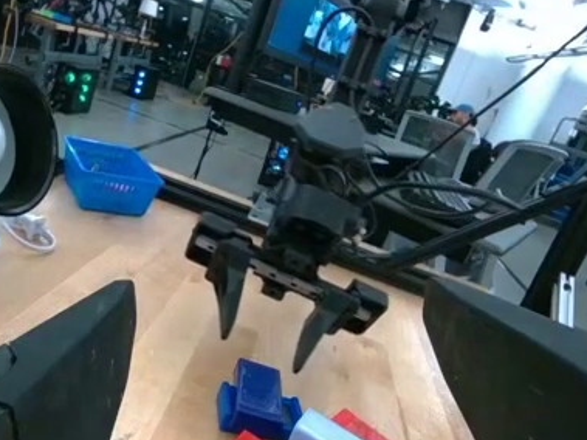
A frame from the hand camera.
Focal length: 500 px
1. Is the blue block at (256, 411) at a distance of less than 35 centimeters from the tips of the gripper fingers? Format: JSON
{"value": true}
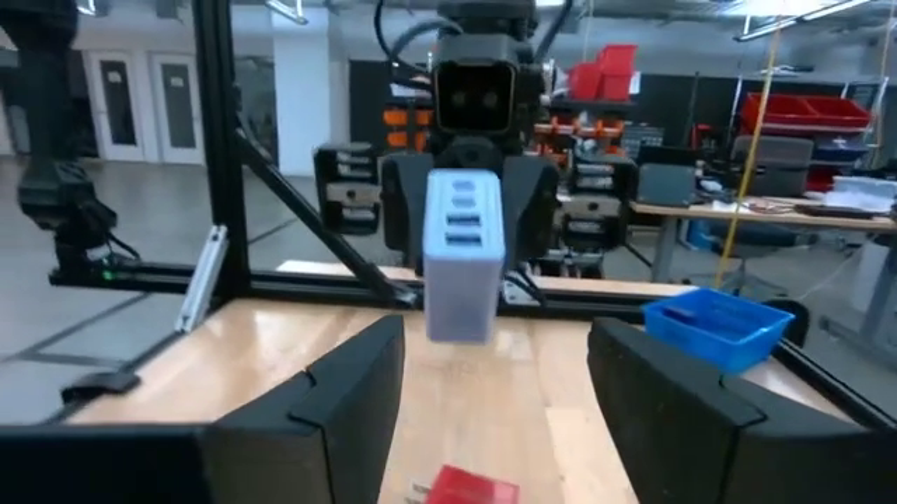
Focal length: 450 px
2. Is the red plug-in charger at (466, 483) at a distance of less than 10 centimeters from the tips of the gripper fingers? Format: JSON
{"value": false}
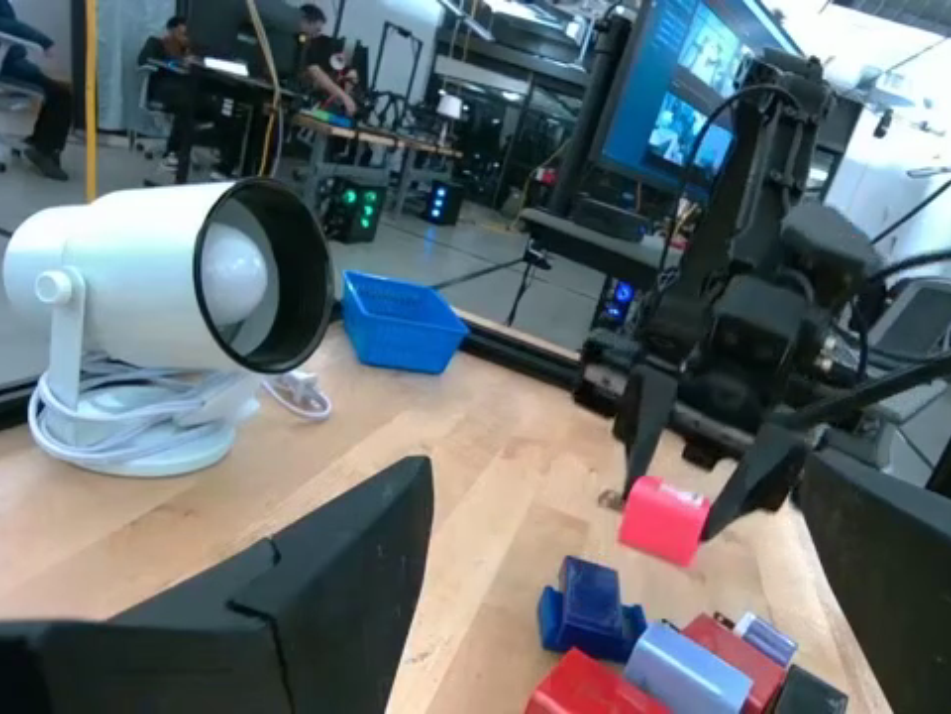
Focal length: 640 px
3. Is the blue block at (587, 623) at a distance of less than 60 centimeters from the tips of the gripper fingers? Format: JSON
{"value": true}
